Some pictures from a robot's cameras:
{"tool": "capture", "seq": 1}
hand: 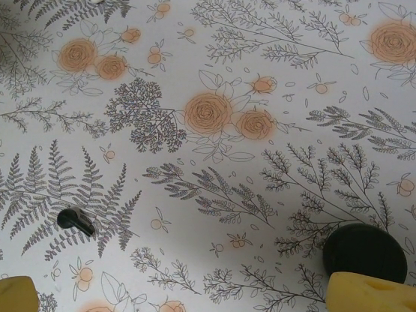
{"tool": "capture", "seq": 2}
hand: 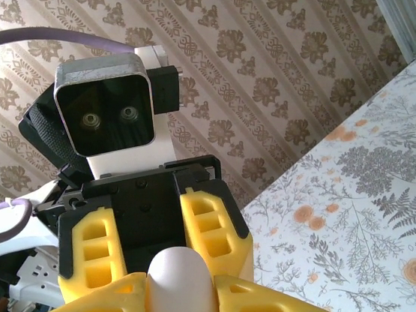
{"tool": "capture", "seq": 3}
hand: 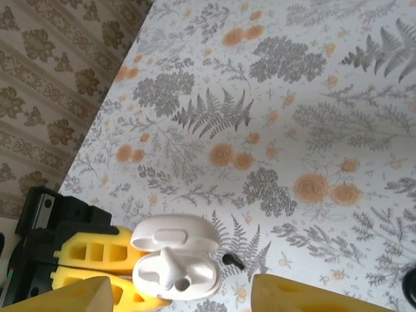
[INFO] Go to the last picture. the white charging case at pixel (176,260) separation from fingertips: 4.2 centimetres
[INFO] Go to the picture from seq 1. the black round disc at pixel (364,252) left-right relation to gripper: right
